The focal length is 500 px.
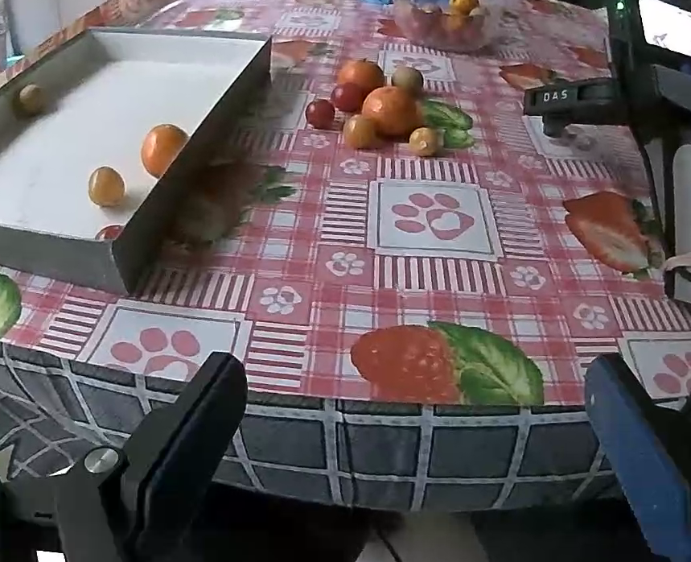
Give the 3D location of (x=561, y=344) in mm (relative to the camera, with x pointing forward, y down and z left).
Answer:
(226, 33, -104)

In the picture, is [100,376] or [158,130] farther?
[158,130]

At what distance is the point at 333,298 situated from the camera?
244mm

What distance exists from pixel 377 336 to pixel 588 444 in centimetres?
11.3

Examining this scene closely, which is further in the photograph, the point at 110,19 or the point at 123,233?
the point at 110,19

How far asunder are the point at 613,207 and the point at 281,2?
0.531 meters

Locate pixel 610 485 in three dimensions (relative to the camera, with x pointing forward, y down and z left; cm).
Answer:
(22.4, 11.5, -13.7)

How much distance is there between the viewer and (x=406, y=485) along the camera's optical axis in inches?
8.65

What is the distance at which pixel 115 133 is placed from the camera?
33.7cm

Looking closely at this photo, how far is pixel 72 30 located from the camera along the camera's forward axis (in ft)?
1.410

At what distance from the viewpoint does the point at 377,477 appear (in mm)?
219

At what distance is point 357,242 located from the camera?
27.5 cm

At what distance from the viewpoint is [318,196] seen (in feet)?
0.989

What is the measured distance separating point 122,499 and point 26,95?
0.401 meters

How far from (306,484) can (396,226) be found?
0.151 metres

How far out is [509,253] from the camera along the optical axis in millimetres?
272

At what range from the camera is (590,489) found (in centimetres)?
22.3

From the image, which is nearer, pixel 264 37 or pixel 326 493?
pixel 326 493

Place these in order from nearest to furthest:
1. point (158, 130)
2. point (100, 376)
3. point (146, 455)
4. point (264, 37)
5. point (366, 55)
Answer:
point (146, 455), point (100, 376), point (158, 130), point (264, 37), point (366, 55)

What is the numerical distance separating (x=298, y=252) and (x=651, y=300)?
0.203m

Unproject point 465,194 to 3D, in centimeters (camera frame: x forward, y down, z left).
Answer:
(30.9, -5.5, -7.7)

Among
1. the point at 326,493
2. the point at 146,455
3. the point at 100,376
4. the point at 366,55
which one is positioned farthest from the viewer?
the point at 366,55

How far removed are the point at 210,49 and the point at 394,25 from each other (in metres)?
0.254
